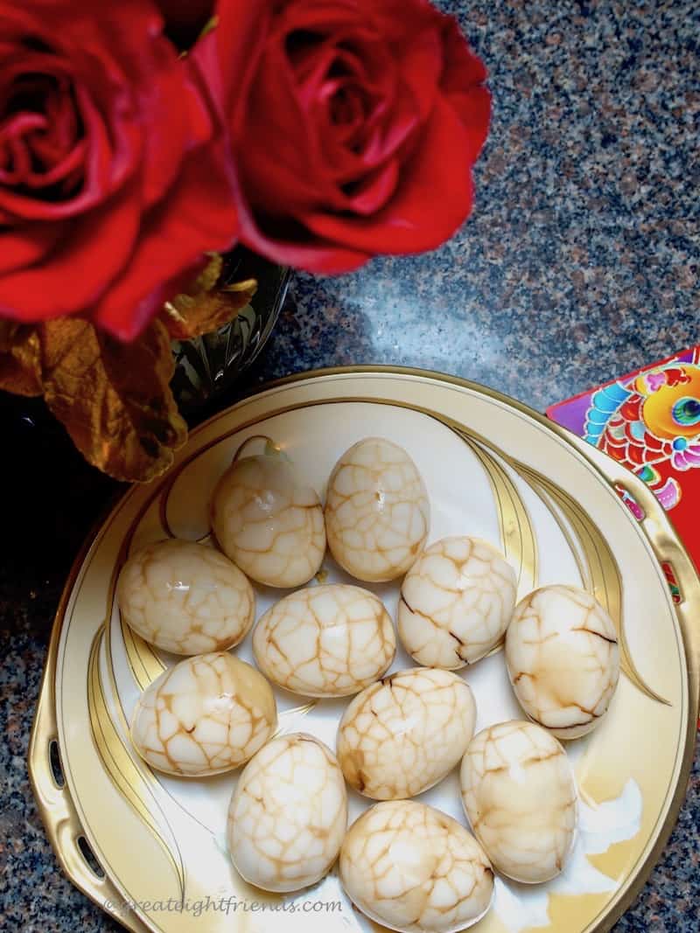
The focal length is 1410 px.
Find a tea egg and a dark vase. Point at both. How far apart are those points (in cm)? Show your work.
Tea egg: pixel (288, 815), depth: about 48.8 cm
Dark vase: pixel (233, 337), depth: about 49.3 cm
Difference in the image plane: about 16.7 cm
Depth difference = 49.3 - 48.8 = 0.5 cm
Straight-line distance = sqrt(difference in the image plane^2 + depth difference^2) = sqrt(16.7^2 + 0.5^2) = 16.7 cm
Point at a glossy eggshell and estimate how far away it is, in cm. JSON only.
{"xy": [520, 799], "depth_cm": 49.2}
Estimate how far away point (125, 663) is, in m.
0.528
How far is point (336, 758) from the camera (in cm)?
51.2
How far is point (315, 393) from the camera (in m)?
0.543
